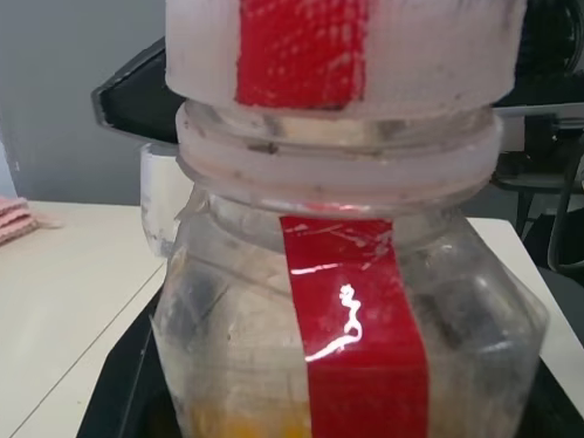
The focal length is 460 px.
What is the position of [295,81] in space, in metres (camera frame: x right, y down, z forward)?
(0.000, -0.018, 0.060)

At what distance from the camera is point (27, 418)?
29.8cm

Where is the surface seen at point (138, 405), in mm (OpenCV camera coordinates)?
(-20, 24, 58)

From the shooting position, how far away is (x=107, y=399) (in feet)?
0.19

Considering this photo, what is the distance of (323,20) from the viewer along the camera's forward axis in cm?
5.6

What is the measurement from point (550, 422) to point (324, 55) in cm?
5.8

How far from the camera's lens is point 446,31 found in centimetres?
5.8

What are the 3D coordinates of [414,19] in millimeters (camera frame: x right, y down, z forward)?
(15, -24, 57)

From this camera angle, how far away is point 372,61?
0.06 meters

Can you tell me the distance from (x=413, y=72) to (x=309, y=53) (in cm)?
1.4

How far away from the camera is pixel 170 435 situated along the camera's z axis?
61 mm

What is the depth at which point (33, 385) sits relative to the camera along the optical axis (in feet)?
1.07

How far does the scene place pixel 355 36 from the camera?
57 mm

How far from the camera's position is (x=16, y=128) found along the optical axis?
706 mm
